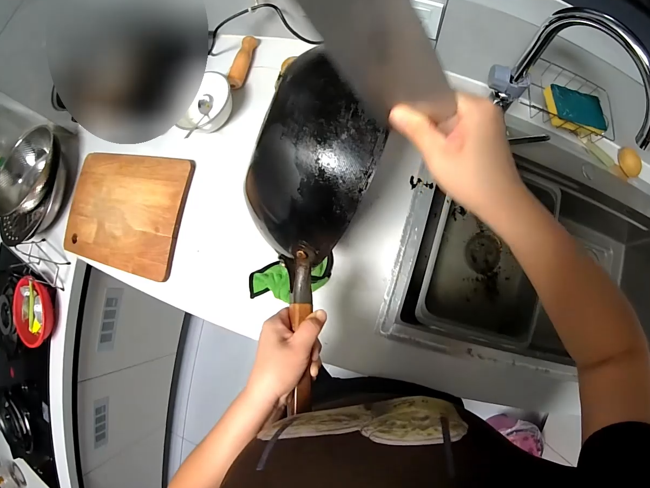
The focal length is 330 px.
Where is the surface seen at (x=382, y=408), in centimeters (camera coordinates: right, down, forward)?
(4.4, 13.6, 24.9)

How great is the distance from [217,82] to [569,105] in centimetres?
66.0

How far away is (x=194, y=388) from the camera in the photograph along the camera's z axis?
1471 mm

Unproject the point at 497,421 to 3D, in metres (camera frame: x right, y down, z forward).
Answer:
(0.701, 0.743, 1.104)

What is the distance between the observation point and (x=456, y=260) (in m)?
0.662

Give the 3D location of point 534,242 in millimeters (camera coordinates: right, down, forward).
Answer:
(159, -2, 218)

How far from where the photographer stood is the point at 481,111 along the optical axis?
0.664 feet

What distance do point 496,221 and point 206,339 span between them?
1.495 m

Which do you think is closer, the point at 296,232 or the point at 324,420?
the point at 324,420

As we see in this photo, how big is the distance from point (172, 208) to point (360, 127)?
448 mm

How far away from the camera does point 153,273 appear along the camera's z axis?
581 millimetres

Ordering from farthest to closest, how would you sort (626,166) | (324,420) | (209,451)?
(626,166), (209,451), (324,420)

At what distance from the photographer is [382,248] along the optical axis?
55.5 centimetres

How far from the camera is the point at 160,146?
631 millimetres

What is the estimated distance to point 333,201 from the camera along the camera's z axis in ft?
0.994

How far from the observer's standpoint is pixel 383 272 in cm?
54.6

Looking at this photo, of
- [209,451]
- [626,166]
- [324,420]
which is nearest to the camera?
[324,420]

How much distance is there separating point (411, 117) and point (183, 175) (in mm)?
501

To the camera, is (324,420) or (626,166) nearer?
(324,420)

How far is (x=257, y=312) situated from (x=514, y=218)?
45.6 cm

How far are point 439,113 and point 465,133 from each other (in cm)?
3.4

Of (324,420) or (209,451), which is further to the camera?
(209,451)

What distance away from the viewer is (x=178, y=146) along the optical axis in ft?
2.056
